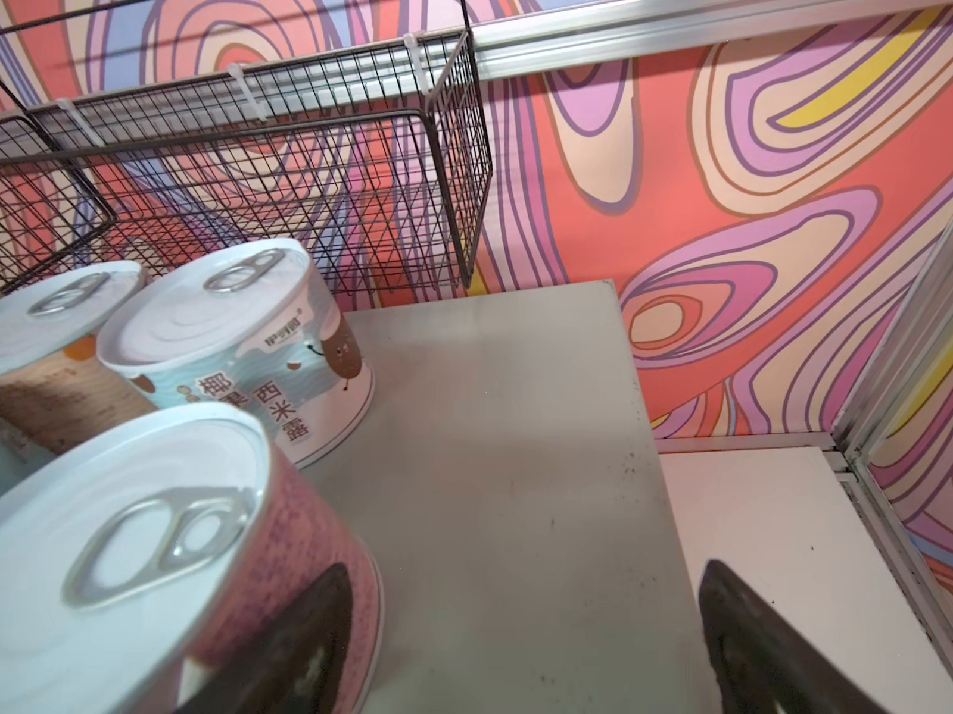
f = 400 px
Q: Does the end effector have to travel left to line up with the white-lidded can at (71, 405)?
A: Yes.
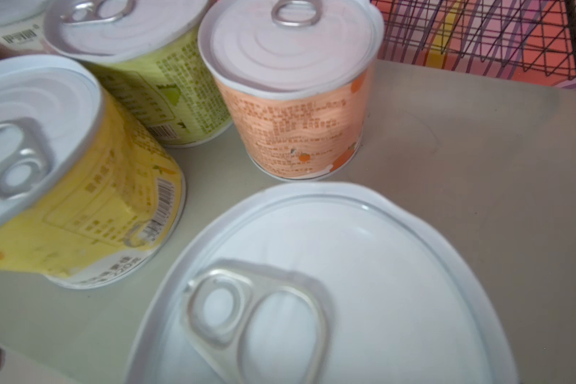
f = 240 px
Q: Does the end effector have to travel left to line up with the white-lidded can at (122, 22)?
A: Yes.
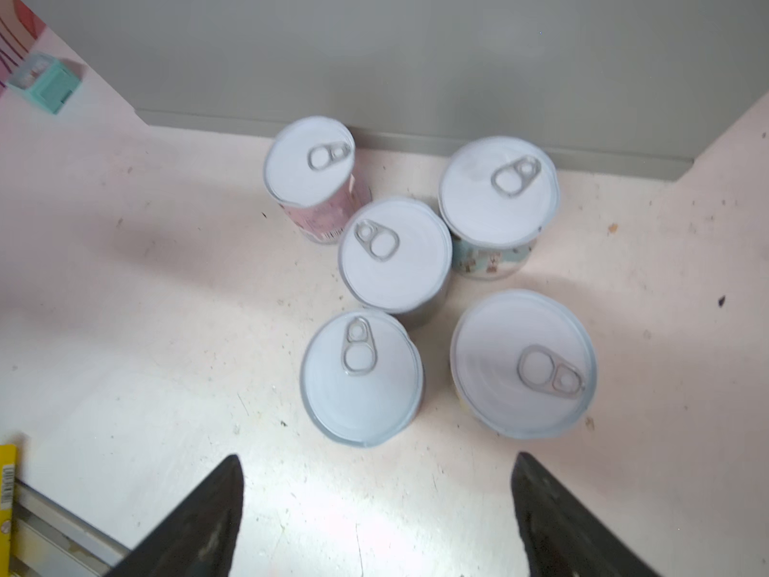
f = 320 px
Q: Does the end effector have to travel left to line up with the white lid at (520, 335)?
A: No.
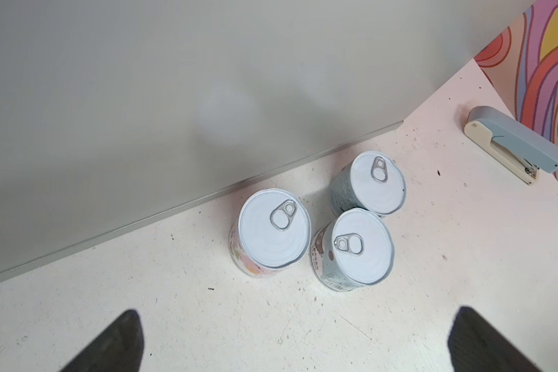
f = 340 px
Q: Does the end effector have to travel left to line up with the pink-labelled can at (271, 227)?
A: Yes.
